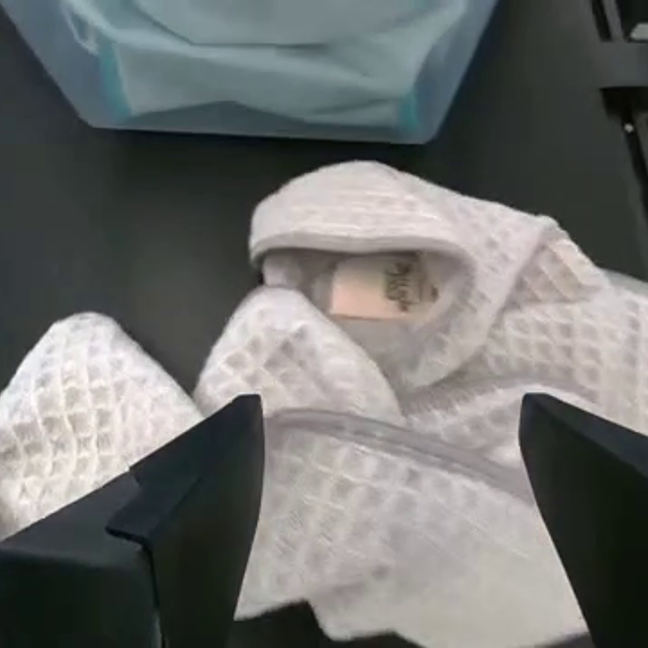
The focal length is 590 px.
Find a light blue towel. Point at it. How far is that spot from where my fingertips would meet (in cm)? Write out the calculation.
Where the fingertips would meet: pixel (392, 432), depth ≈ 11.0 cm
Light blue towel: pixel (339, 80), depth ≈ 19.1 cm
Forward = object depth - fingertip depth = 19.1 - 11.0 = 8.1 cm
Right of the fingertips ≈ -1.0 cm
Down from the fingertips ≈ -10.1 cm
Total distance = √(forward² + right² + down²) = √(8.1² + (-1.0)² + (-10.1)²) = 13.0 cm
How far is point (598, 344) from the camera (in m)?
0.18
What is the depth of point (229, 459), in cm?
8.4
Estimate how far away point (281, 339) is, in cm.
14.9
